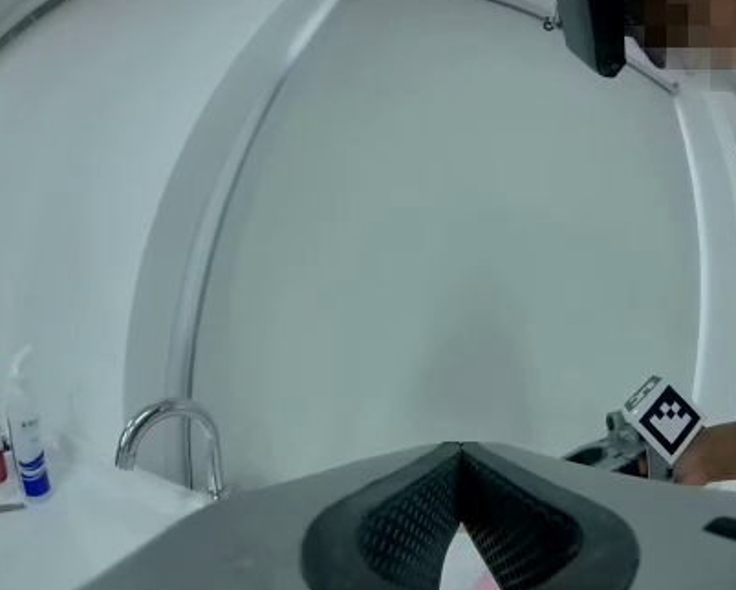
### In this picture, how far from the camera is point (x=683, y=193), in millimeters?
Approx. 580 millimeters.

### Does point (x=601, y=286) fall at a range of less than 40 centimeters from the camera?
No.

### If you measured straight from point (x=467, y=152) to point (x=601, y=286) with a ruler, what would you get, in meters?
Approx. 0.517 meters.

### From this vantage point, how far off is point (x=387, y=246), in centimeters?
Approx. 62.5 centimeters.

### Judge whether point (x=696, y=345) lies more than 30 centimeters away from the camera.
Yes.

